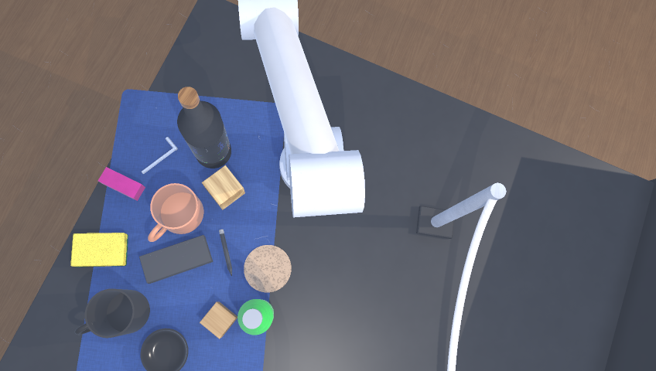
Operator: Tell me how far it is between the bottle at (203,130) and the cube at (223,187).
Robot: 0.168 meters
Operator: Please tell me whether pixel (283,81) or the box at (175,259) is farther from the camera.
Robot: The box at (175,259)
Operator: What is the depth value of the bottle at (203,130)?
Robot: 0.872 meters
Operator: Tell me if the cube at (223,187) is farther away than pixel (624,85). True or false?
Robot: False
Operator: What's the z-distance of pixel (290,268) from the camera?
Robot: 1.039 meters
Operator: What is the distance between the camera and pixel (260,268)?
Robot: 1.034 meters
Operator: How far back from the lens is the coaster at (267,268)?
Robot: 1.035 meters
